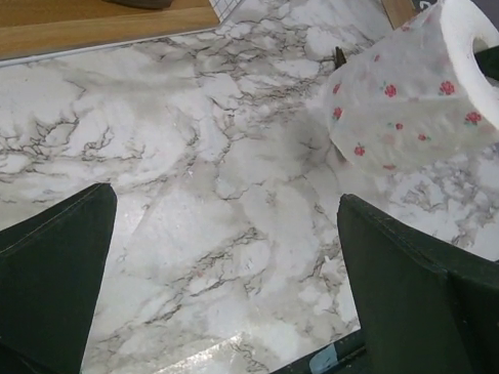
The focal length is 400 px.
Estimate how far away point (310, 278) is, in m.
0.38
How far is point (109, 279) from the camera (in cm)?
28.1
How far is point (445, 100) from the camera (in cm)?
26.7
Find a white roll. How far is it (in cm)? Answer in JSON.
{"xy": [410, 104], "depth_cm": 28.5}
